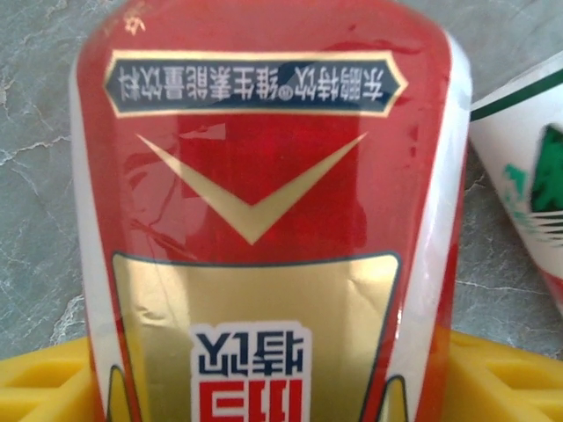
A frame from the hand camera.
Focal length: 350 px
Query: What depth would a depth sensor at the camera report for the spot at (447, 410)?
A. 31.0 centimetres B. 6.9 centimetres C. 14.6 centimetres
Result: B. 6.9 centimetres
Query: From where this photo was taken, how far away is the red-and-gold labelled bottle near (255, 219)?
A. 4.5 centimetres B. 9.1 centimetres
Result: A. 4.5 centimetres
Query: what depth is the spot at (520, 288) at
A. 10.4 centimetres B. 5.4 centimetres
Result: A. 10.4 centimetres
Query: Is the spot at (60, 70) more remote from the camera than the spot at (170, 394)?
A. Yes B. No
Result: A. Yes
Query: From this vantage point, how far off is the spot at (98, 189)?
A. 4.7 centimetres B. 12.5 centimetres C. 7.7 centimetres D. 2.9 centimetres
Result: A. 4.7 centimetres
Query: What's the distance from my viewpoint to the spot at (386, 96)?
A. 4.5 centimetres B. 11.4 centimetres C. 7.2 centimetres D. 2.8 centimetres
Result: A. 4.5 centimetres
